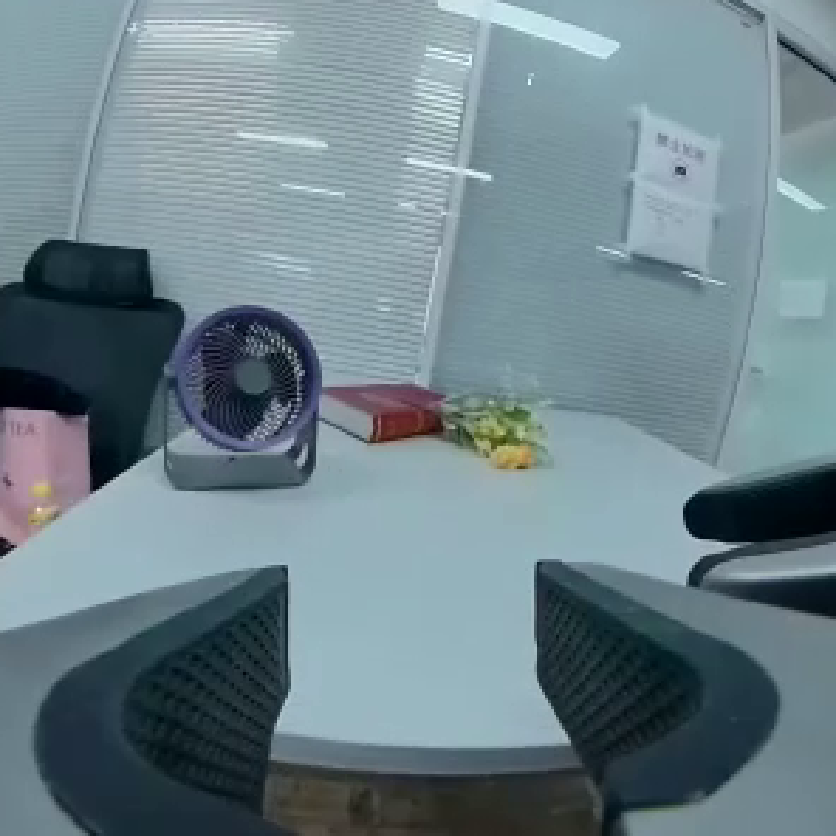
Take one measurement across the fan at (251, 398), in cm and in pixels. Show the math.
Physical size ≈ 15.3 cm
Edges: (170, 398), (317, 398)
Apparent size = 317 − 170 = 147 px
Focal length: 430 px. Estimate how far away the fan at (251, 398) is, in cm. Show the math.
Distance from the camera = focal length × physical size / apparent size = 430 × 15.3 / 147 = 44.8 cm
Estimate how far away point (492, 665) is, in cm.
25.1
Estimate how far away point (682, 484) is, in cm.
68.0
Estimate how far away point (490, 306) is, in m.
1.204
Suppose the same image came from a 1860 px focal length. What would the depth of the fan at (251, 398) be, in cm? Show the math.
Distance from the camera = focal length × physical size / apparent size = 1860 × 15.3 / 147 = 193.6 cm
